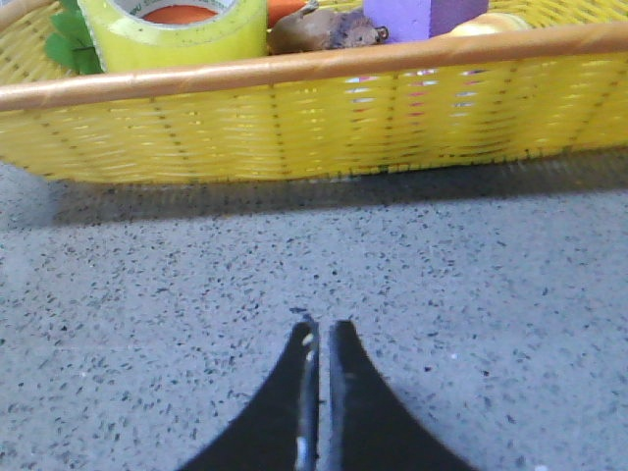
Input: Say the depth of the spot at (236,269). Reply in plain English.
Output: About 19.9 cm.
Input: The spot at (172,128) is less than 30 cm from camera, true? Reply YES or NO.
Output: YES
Input: The spot at (269,186): less than 17 cm from camera? Reply YES or NO.
Output: NO
Input: Does the spot at (478,347) or the spot at (119,147) sit farther from the camera? Reply in plain English.
Output: That would be the spot at (119,147).
